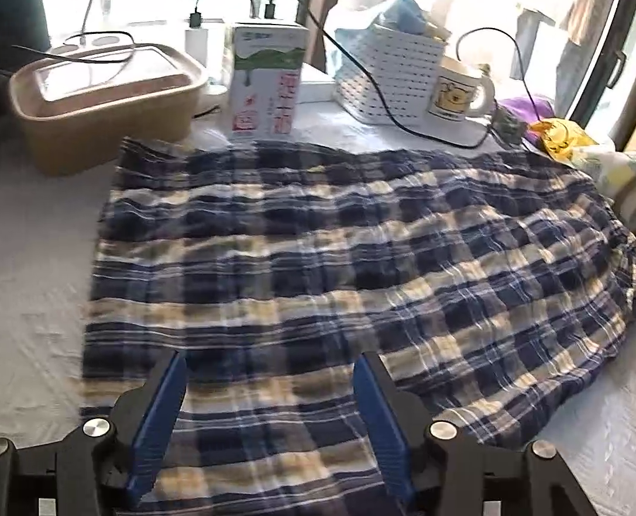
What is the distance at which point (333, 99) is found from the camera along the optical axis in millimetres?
405

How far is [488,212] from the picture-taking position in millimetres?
258

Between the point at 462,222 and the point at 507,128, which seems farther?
the point at 507,128

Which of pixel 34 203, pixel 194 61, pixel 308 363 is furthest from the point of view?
pixel 194 61

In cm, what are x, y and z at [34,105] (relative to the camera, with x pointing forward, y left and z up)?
(17.9, 19.5, 11.2)

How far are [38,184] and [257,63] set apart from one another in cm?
19.9

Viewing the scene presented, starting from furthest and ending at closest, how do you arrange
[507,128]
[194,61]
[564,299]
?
[507,128] > [194,61] > [564,299]

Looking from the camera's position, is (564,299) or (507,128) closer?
(564,299)

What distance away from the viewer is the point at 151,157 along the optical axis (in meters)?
0.223

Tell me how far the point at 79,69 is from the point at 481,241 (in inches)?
13.39

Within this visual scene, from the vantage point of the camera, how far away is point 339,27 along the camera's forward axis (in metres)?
0.326

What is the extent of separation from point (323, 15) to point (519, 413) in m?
0.467

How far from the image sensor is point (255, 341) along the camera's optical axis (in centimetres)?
16.7

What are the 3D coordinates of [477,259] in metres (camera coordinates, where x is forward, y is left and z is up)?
(0.229, -0.109, -0.001)

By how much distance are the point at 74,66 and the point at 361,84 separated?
28.4 cm

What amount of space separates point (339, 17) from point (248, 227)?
11.29 inches

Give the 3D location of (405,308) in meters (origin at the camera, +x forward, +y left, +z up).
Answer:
(0.196, -0.049, -0.028)

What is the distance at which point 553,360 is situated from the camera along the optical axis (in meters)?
0.192

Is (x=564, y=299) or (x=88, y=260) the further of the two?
(x=564, y=299)

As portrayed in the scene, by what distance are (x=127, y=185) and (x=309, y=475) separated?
0.194m

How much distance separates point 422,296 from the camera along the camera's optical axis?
0.204 m

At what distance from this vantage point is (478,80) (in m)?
0.391

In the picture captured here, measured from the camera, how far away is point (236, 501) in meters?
0.106
